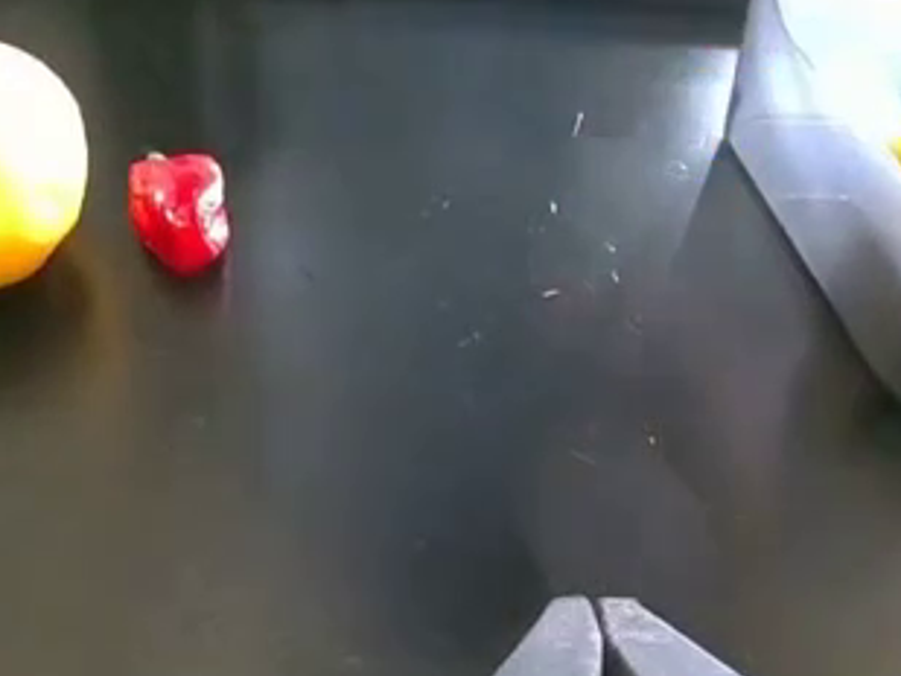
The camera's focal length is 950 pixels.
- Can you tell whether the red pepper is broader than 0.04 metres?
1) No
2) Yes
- 1
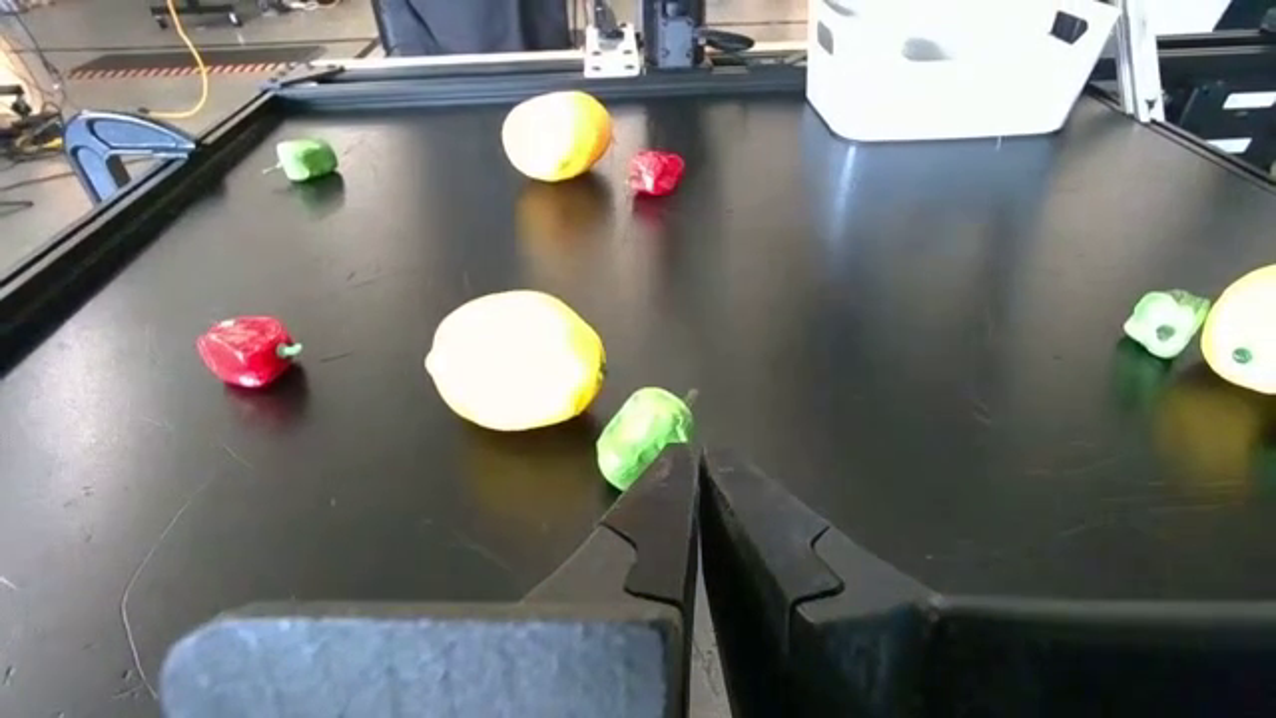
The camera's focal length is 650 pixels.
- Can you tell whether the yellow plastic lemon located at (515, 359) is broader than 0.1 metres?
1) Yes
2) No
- 2
